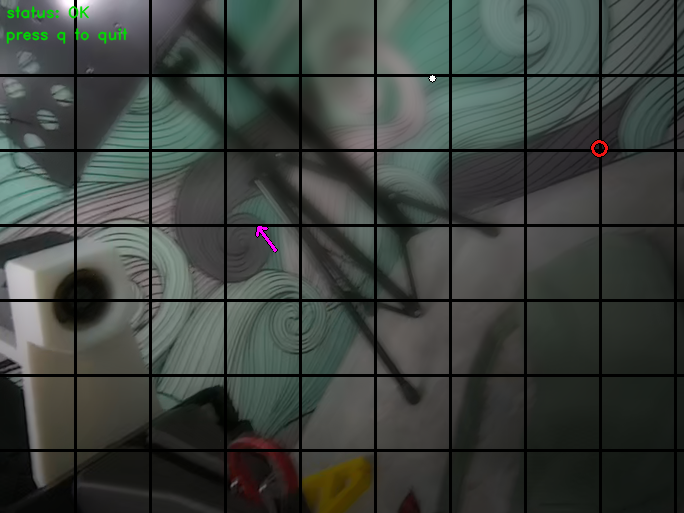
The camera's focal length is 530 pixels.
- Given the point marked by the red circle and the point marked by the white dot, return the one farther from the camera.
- the point marked by the white dot
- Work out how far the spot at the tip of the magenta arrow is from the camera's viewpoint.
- ~32.0 in
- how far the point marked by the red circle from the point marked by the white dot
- ~9.7 in
